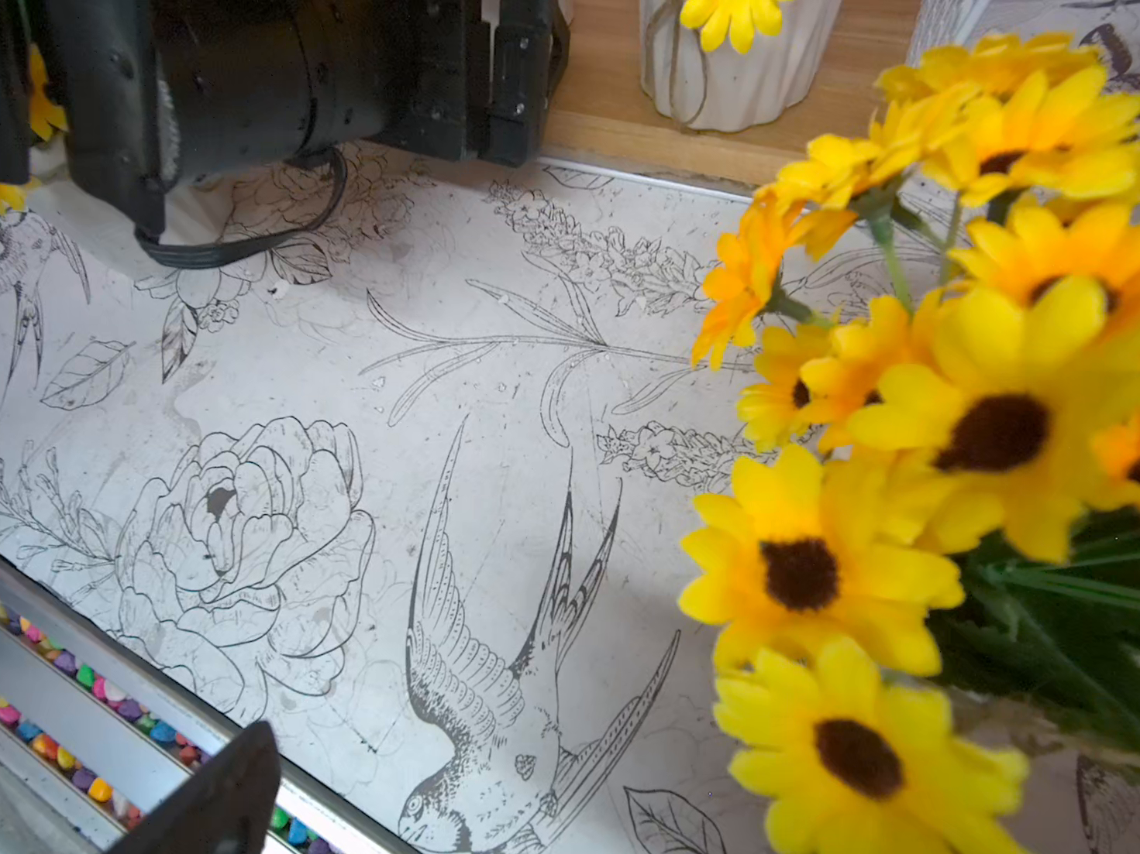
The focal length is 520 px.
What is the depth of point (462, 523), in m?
0.237
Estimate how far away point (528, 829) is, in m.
0.196
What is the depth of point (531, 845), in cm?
19.4
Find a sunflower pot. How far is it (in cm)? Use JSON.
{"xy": [724, 90], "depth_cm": 24.3}
